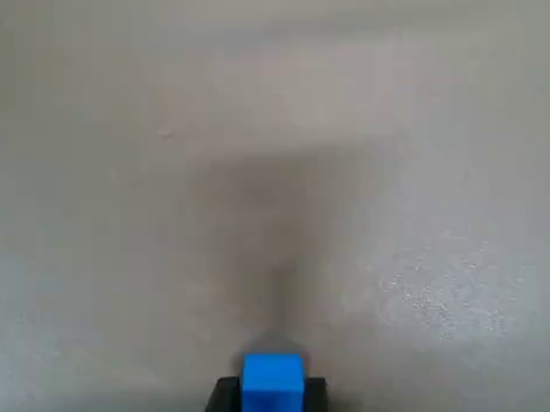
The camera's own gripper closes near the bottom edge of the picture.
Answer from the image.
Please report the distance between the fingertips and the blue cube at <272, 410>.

2.3cm

